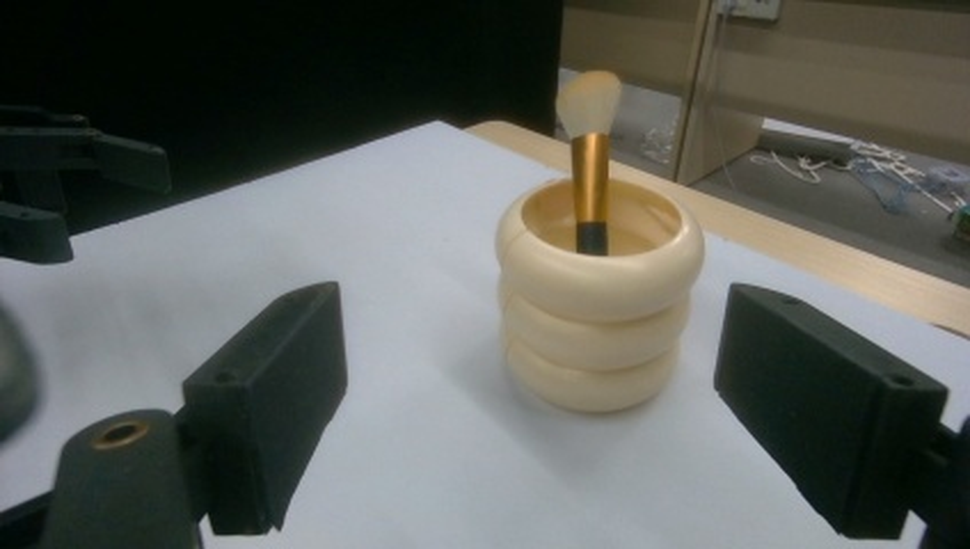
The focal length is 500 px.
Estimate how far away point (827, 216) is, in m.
1.647
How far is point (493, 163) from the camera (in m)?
0.530
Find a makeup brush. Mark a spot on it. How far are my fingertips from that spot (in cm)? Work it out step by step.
Where the fingertips would meet: at (523, 312), depth ≈ 11.2 cm
Makeup brush: at (586, 99), depth ≈ 25.5 cm
Forward = object depth − fingertip depth = 25.5 − 11.2 = 14.3 cm
Right of the fingertips ≈ 4.4 cm
Down from the fingertips ≈ -9.9 cm
Total distance = √(forward² + right² + down²) = √(14.3² + 4.4² + (-9.9)²) = 17.9 cm
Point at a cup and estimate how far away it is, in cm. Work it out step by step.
Pixel: (593, 307)
Edge pixels: (499, 296), (687, 296)
Apparent size = 687 − 499 = 188 px
Real size ≈ 9.1 cm
Distance = focal length × real size ÷ apparent size = 500 × 9.1 ÷ 188 = 24.2 cm
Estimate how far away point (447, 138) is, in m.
0.595
